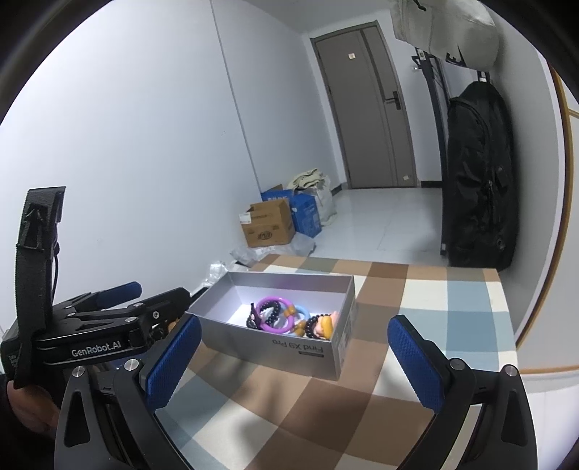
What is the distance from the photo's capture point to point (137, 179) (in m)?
0.784

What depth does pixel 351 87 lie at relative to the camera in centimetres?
190.3

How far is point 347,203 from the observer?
6.803ft

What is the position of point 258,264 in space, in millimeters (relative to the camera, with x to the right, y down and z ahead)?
(-74, 27, 445)

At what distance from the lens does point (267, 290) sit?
29.8cm

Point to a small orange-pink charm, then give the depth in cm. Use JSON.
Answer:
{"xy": [325, 327], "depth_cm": 22.9}

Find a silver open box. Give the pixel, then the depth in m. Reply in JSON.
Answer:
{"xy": [290, 356], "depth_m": 0.191}

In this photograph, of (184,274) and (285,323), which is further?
(184,274)

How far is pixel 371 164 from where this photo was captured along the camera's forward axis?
2.278 m

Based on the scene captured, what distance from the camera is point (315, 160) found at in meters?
2.070

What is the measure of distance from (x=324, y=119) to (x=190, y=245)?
6.687ft

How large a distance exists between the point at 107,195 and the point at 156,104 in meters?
0.506

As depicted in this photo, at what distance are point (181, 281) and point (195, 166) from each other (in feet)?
1.972

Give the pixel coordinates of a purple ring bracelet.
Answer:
[277, 320]

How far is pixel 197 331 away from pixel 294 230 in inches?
48.86

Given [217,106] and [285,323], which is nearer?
[285,323]

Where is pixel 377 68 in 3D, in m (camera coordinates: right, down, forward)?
(0.863, -1.925, 1.635)

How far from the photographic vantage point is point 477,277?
0.241 metres

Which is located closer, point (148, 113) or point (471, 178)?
point (471, 178)

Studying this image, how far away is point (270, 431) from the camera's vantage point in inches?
5.87
